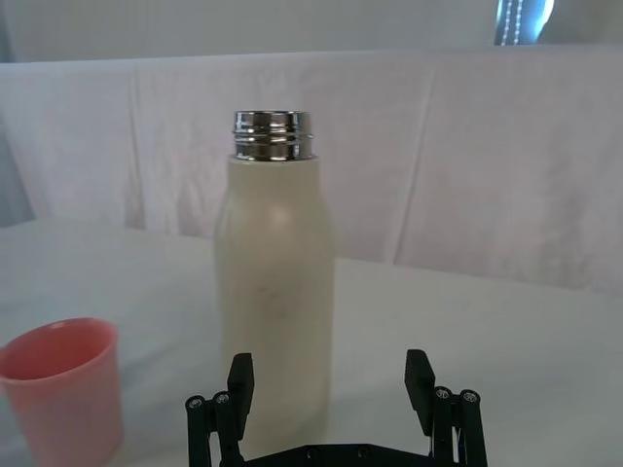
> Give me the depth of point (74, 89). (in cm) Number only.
75.4
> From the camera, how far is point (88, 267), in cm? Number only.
57.0
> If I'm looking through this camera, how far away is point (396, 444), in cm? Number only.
27.1
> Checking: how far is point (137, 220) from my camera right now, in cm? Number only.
80.3
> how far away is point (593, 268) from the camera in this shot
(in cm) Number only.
54.5
